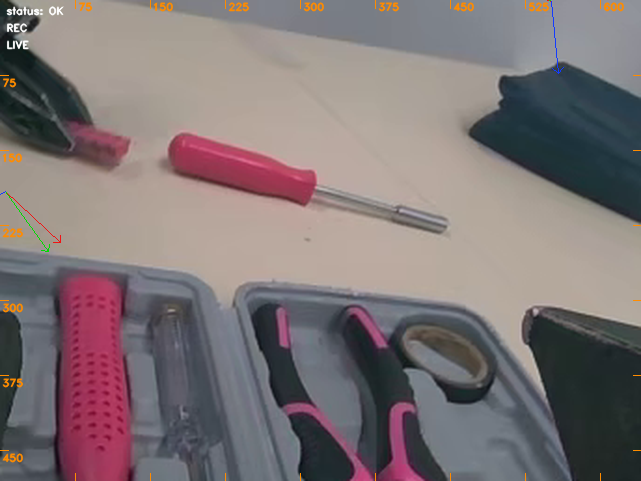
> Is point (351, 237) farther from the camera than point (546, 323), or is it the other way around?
point (351, 237)
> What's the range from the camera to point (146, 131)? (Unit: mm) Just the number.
451
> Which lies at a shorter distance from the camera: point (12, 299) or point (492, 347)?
point (12, 299)
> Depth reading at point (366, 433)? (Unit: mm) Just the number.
261
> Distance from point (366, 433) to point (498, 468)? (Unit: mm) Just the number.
49
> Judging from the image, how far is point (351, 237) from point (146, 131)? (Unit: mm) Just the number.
146
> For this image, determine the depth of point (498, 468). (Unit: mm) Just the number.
268
